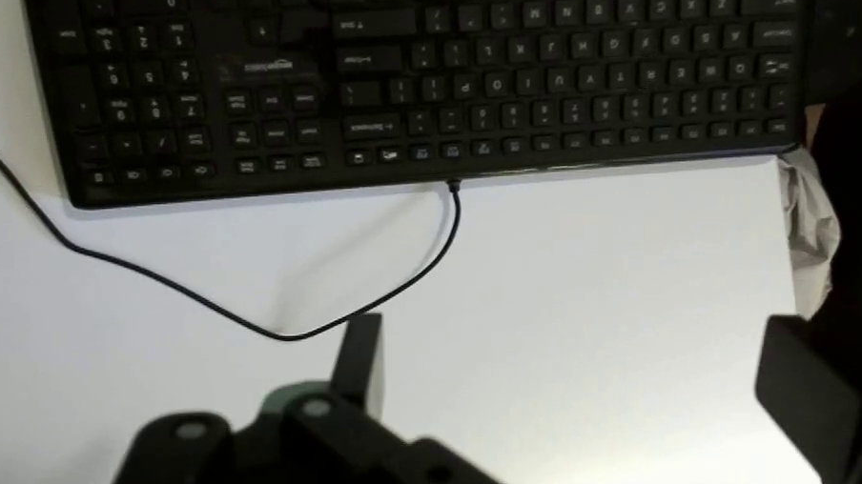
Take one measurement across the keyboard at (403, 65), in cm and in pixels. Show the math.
Actual size ≈ 45.5 cm
Edges: (38, 82), (811, 48)
Apparent size = √((811 - 38)² + (82 - 48)²) = 774 px
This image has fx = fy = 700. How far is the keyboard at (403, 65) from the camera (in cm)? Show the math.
Depth = focal length · actual size / apparent size = 700 · 45.5 / 774 = 41.1 cm
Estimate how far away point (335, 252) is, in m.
0.462
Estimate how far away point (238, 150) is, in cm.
41.0
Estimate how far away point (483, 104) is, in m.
0.419
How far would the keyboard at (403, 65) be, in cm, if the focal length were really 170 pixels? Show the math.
Depth = focal length · actual size / apparent size = 170 · 45.5 / 774 = 10.0 cm
